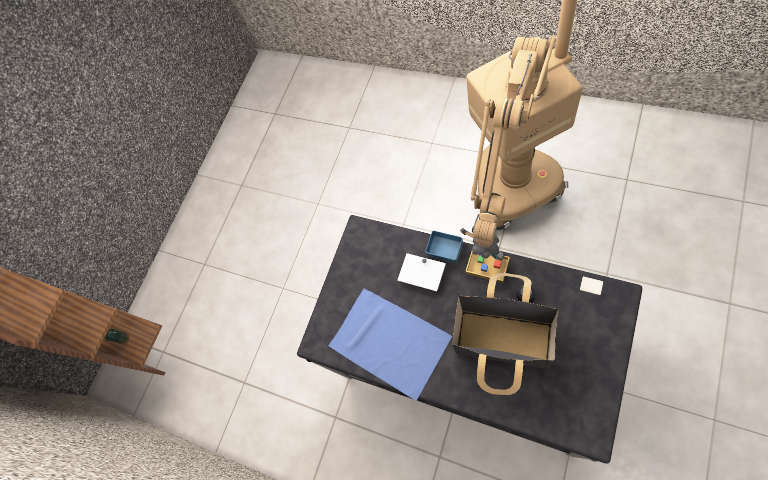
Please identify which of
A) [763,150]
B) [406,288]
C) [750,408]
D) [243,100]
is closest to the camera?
[406,288]

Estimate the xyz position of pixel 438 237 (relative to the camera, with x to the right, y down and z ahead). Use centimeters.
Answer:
(24.4, -1.1, 226.5)

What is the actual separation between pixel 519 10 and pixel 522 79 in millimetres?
1261

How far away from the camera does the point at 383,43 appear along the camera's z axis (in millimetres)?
3402

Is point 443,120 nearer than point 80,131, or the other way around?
point 80,131

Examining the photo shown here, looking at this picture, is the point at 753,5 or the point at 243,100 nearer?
the point at 753,5

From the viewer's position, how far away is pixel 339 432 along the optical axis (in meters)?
2.759

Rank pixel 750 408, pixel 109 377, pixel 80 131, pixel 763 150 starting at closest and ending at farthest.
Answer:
pixel 750 408 → pixel 80 131 → pixel 763 150 → pixel 109 377

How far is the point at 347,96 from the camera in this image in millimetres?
3603

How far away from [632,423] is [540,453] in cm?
47.4

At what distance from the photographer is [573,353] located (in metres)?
1.975

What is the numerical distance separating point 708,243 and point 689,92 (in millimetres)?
886

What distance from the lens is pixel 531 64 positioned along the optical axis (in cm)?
180.6

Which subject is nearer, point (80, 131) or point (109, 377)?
point (80, 131)

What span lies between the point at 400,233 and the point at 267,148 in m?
1.669

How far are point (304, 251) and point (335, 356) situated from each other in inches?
46.21

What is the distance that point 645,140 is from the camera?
9.937 feet

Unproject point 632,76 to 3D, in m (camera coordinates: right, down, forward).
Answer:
(1.447, -0.952, 2.941)

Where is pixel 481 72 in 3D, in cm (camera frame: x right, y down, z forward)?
(41.5, -71.3, 214.8)

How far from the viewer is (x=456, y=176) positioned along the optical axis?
3194 millimetres

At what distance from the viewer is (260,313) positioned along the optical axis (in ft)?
10.221

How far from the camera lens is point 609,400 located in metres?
1.889

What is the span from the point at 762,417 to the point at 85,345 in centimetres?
319.4
